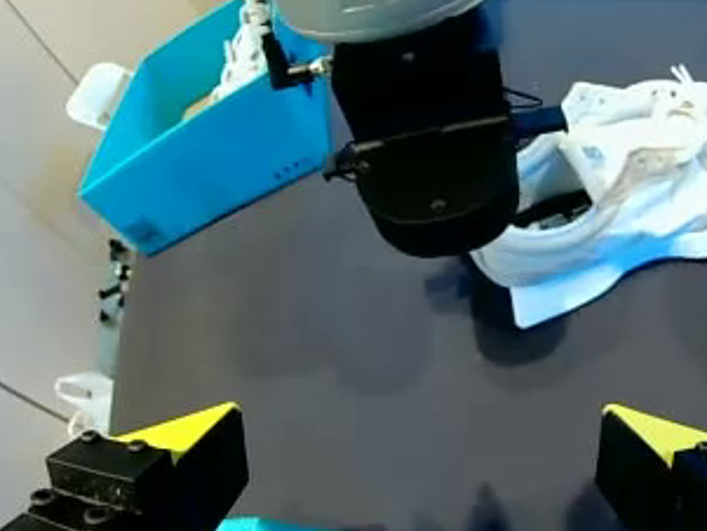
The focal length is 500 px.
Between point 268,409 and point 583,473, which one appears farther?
point 268,409

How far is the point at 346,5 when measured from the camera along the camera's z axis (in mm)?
143

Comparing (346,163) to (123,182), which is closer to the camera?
(346,163)

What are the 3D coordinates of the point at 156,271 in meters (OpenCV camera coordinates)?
(-0.265, 0.011, 0.629)

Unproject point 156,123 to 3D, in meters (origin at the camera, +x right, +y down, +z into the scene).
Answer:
(-0.342, -0.232, 0.776)

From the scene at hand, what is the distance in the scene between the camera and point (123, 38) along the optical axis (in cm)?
232.3

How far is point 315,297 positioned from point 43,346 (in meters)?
1.618

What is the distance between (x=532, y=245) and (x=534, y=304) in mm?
61

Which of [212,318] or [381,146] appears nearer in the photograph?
[381,146]

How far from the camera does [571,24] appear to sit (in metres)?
0.511

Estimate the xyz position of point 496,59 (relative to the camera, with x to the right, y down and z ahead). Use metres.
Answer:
(0.056, -0.082, 0.181)

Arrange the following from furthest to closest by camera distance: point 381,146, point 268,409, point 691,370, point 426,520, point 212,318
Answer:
point 212,318
point 268,409
point 426,520
point 691,370
point 381,146

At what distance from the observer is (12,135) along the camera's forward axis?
1772 millimetres

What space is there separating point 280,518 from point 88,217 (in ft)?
7.274

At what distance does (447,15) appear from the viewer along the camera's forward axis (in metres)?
0.148

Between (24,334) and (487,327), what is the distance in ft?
5.753

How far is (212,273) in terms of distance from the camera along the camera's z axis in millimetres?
566

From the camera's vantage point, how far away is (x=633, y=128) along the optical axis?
286 mm

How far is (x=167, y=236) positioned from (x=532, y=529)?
1.796 ft

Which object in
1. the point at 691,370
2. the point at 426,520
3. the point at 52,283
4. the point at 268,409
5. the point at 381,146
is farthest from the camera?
the point at 52,283

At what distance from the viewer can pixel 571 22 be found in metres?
0.513

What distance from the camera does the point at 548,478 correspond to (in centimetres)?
28.4

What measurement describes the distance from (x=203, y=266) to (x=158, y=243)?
105 mm
